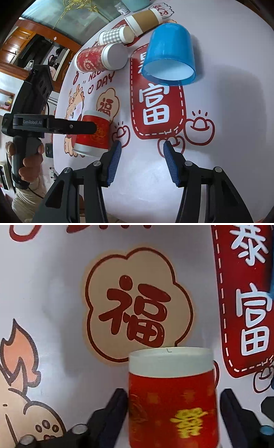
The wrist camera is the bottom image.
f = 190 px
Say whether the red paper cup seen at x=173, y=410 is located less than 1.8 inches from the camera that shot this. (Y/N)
N.
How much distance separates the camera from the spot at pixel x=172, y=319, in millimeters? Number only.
143
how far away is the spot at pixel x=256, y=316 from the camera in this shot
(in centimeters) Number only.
16.2
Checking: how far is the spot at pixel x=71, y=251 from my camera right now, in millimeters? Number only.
119
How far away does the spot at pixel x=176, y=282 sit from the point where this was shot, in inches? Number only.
5.5
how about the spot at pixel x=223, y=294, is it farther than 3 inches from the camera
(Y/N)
Y.
